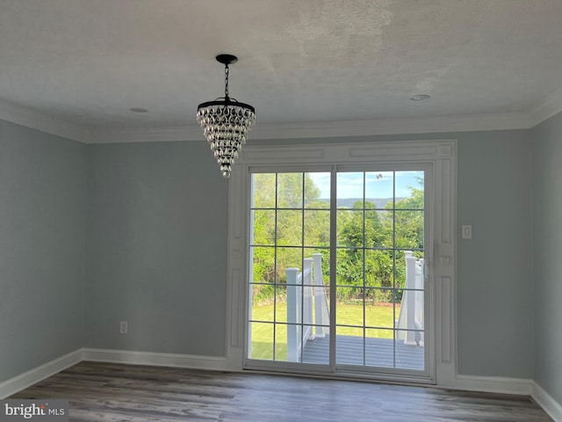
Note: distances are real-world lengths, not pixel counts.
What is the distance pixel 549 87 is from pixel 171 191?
11.2ft

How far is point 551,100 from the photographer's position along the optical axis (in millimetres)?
2977

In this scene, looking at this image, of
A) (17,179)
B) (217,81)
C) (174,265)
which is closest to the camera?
(217,81)

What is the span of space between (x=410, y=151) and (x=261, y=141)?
1.47 meters

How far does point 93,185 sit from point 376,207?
3.06 metres

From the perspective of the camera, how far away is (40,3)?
173cm

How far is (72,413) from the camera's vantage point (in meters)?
3.04

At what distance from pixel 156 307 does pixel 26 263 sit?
127 cm

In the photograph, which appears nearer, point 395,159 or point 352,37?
point 352,37

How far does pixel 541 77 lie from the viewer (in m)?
2.59

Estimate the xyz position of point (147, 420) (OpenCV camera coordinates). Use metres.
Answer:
(-1.01, 1.58, 2.95)

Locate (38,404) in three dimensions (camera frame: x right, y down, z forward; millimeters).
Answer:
(-1951, 1556, 3141)

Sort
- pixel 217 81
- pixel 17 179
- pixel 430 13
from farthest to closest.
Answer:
pixel 17 179, pixel 217 81, pixel 430 13

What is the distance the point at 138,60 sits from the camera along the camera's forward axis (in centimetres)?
235

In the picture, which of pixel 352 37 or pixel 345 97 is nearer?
pixel 352 37

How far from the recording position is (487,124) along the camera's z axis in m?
3.55

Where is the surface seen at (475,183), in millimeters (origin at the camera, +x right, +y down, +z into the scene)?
(1789, -254, 3596)

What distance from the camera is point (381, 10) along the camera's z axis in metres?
1.76

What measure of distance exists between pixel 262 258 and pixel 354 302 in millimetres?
1018

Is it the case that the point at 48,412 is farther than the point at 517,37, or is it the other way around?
the point at 48,412

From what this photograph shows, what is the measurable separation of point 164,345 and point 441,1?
12.7 ft

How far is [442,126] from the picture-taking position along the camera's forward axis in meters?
3.63

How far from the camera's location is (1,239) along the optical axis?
10.9 feet
